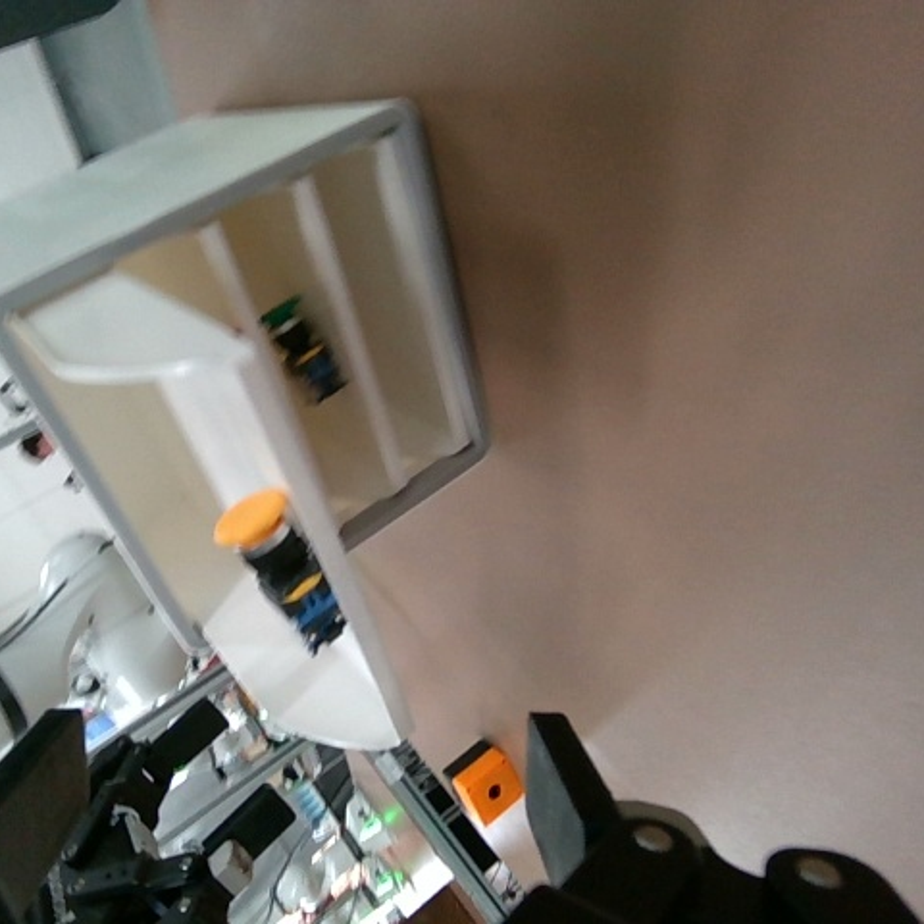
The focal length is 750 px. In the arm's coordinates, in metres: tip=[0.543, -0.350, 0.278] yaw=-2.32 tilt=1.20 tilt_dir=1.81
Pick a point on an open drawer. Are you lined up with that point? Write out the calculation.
Open drawer: at (310, 684)
Spot straight below the gripper: right of the picture
Error right in the picture ≈ -0.116 m
Error up in the picture ≈ -0.347 m
Picture right, in the arm's axes = (cos(yaw), sin(yaw)) = (cos(-2.32), sin(-2.32)) = (-0.681, -0.732)
Picture up, in the arm's axes = (-sin(yaw), cos(yaw)) = (0.732, -0.681)
Move = error right × picture right + error up × picture up = -0.116 × (-0.681, -0.732) + (-0.347) × (0.732, -0.681) = (-0.175, 0.321) m
Goal = tip + move = (0.543, -0.350) + (-0.175, 0.321) = (0.368, -0.029) m
Distance to move = √((-0.175)² + 0.321²) = 0.366 m
Lined up (within 0.02 m)? 0.366 ≥ 0.02, so no
